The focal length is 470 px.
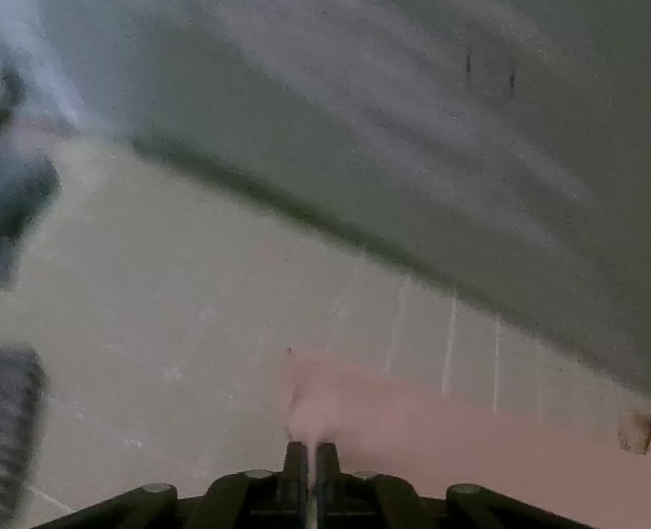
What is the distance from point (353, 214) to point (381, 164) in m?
0.049

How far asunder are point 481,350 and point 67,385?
260 mm

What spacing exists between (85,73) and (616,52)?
38.0cm

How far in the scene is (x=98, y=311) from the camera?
9.91 inches

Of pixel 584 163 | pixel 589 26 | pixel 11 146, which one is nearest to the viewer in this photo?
pixel 589 26

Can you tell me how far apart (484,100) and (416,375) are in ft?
0.551

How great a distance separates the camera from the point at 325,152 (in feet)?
0.993

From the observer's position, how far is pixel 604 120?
0.704ft

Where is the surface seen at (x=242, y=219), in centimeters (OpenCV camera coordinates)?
(-6.1, -3.4, 34.3)

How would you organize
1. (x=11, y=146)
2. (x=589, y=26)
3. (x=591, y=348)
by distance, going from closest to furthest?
(x=589, y=26) → (x=591, y=348) → (x=11, y=146)

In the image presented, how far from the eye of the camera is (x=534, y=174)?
0.837ft

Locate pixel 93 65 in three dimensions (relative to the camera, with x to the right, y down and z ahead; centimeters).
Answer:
(-18.6, -17.2, 32.7)

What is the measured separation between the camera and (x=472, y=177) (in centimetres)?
27.4

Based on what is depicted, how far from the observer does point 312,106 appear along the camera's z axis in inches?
11.10

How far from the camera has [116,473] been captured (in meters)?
0.186

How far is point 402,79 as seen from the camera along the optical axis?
0.254 m

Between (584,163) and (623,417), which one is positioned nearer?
(584,163)

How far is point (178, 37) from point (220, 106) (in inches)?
2.32

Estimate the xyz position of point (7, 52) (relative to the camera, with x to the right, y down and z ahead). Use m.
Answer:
(-0.300, -0.223, 0.344)

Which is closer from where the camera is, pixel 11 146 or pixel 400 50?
pixel 400 50

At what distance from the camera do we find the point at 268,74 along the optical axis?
0.912 ft

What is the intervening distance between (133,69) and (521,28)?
267mm

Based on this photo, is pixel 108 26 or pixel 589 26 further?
pixel 108 26
